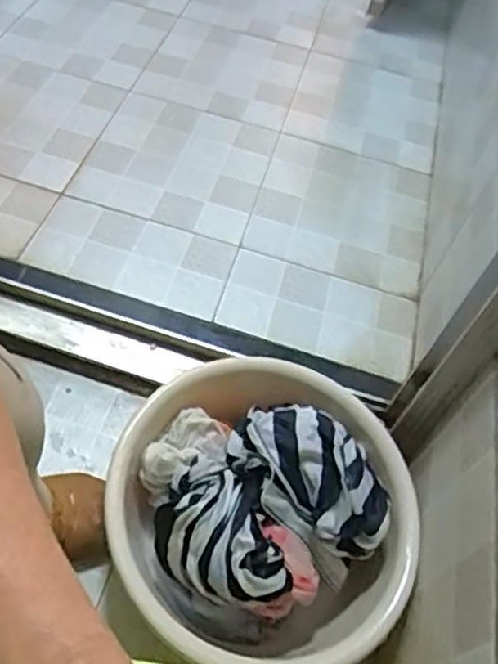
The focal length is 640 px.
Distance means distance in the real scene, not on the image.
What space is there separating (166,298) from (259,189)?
26.0cm

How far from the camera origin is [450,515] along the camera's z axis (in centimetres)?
63.4

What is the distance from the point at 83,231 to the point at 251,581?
568 millimetres

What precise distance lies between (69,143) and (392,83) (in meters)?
0.660

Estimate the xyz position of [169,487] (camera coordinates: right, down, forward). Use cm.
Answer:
(-8.7, 16.5, 71.4)

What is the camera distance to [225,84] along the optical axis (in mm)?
1212

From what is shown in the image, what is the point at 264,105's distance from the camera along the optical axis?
120.2 centimetres

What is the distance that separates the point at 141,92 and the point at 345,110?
393 millimetres

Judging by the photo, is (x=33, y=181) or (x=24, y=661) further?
(x=33, y=181)

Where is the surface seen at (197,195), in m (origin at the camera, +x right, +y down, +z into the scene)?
(-0.085, -0.226, 1.024)

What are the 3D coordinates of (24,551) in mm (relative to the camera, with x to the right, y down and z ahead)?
(-95, 91, 279)

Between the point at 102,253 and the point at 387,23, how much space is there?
2.850ft

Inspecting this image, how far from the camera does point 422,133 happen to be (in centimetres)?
117.8

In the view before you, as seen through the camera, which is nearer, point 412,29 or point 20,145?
point 20,145

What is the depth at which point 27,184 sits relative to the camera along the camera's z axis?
3.224 ft

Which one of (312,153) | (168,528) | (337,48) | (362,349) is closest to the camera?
(168,528)

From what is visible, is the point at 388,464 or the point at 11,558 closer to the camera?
the point at 11,558

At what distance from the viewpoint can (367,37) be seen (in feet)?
4.349

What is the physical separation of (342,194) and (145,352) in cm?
46.2

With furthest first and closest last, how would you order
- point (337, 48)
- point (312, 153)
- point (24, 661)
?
1. point (337, 48)
2. point (312, 153)
3. point (24, 661)

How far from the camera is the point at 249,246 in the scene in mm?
986

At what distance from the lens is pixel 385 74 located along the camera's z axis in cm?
126.5

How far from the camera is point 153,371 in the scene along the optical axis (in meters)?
0.853
